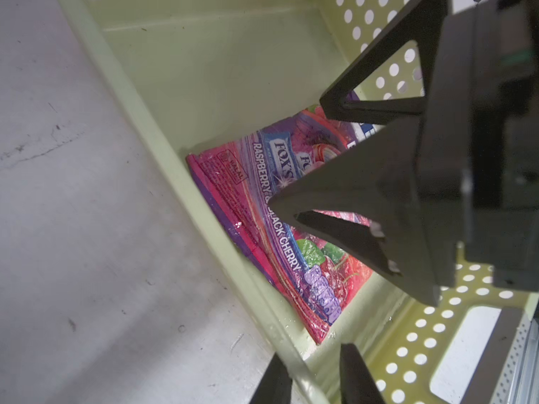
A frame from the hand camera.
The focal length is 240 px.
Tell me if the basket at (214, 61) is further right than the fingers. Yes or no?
no
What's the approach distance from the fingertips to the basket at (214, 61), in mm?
Looks like 133 millimeters.
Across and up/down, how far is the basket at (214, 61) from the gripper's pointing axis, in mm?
It's 61 millimeters to the left and 101 millimeters up.
